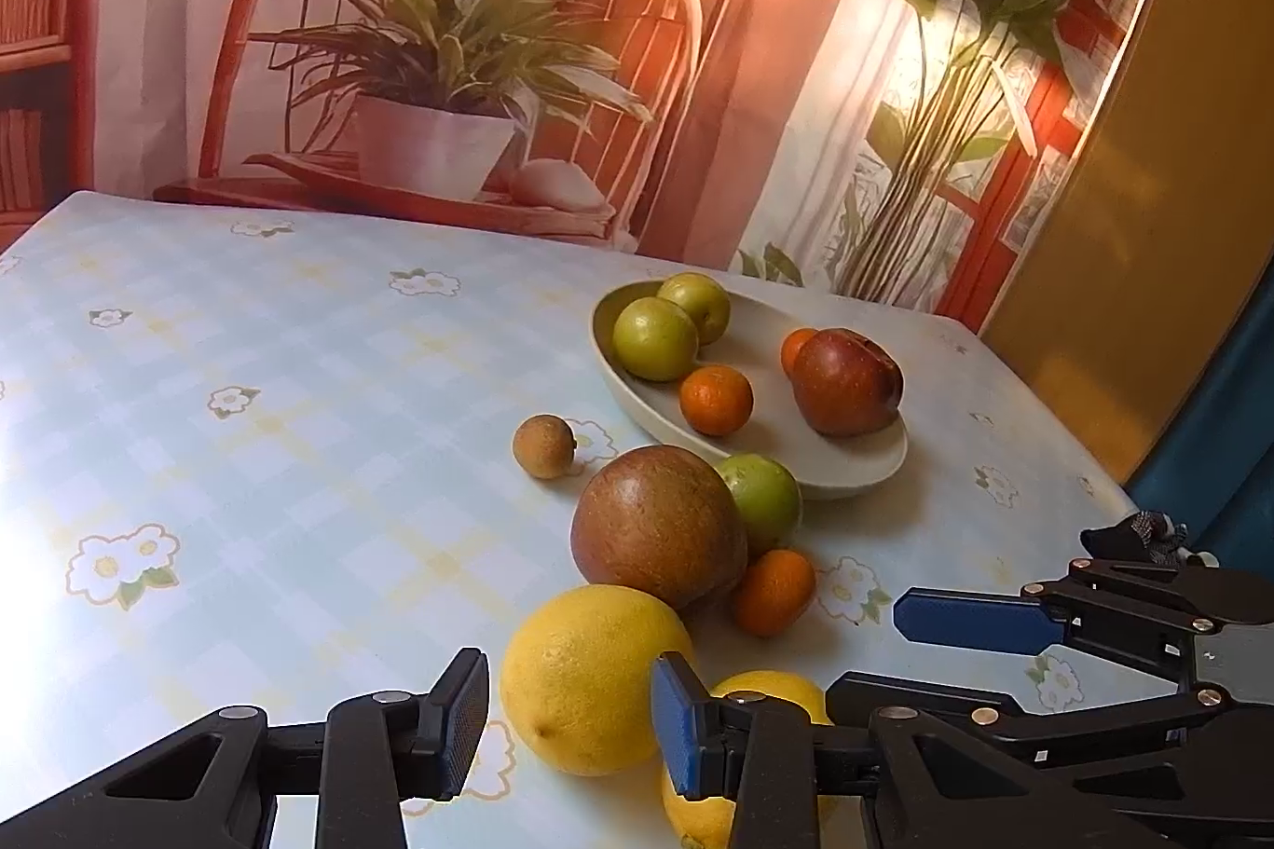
Vertical direction only, in the image: which way is the pale blue flowered cloth near [208, 431] from the mandarin, up or down? Up.
Along the horizontal axis of the image, is the small brown fruit near [545, 446] left or right of the mandarin? Left.
Along the horizontal axis of the image, is the small brown fruit near [545, 446] left or right of the pale blue flowered cloth near [208, 431]? Right.
If the large brown fruit near [660, 528] stays put, which way does the pale blue flowered cloth near [208, 431] go to reach it, right or left? Right.
Relative to the photo, should the small brown fruit near [545, 446] be pushed down or up so it arrives at the mandarin? Down.
Does the small brown fruit near [545, 446] come in narrower than 0.6 inches? Return a boolean. False
